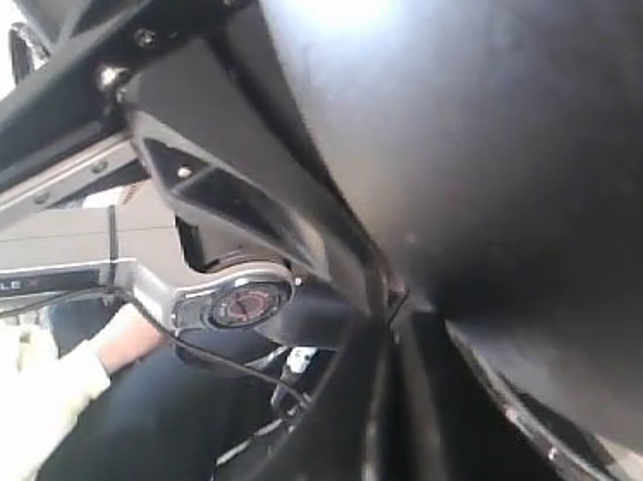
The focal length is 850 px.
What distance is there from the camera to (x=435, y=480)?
0.258 ft

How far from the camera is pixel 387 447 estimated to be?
0.290ft

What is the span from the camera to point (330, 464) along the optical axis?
0.082m

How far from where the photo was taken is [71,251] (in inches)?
22.64

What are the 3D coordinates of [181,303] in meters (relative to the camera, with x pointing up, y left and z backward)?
(-0.042, 0.094, -0.597)

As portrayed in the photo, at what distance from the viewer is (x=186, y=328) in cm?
61.6

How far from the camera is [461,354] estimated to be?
0.102 meters

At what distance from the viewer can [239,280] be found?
23.58 inches

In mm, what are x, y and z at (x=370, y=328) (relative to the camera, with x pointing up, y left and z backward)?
(-11, -6, -110)

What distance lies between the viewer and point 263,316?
0.609 m

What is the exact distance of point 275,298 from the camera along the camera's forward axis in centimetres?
60.1
